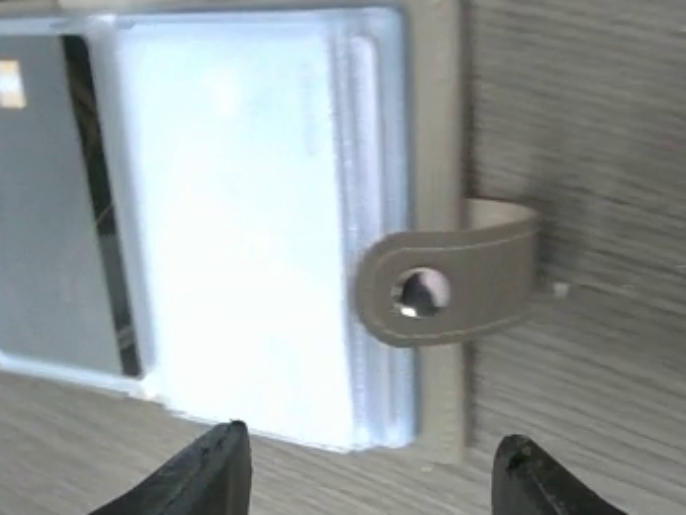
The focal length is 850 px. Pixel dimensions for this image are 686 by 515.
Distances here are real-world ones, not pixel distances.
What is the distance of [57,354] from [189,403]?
47mm

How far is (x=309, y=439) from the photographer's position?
0.644ft

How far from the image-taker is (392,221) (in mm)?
173

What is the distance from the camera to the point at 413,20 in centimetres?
16.6

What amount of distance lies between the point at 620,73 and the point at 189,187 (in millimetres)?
94

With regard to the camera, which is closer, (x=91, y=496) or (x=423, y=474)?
(x=423, y=474)

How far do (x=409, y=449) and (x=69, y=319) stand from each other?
0.320ft

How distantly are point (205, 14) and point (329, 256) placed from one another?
54mm

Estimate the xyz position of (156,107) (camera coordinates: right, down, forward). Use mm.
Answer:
(-40, -32, 191)

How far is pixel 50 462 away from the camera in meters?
0.276

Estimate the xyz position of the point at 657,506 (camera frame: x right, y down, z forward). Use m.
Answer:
(0.067, 0.053, 0.173)

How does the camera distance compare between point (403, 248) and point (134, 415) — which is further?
point (134, 415)

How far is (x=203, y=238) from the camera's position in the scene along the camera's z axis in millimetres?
195

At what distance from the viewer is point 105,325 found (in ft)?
0.732

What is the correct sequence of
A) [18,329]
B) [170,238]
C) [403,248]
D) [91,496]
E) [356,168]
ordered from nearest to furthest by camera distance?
[403,248] < [356,168] < [170,238] < [18,329] < [91,496]

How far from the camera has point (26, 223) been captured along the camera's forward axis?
0.741 feet

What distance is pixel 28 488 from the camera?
28.8 cm

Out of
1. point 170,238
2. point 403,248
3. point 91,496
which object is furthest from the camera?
point 91,496

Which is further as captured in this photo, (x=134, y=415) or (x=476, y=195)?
(x=134, y=415)

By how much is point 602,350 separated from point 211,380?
0.304 feet

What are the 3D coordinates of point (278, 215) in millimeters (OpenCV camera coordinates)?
(-13, -9, 183)

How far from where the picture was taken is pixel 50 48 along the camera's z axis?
0.204m
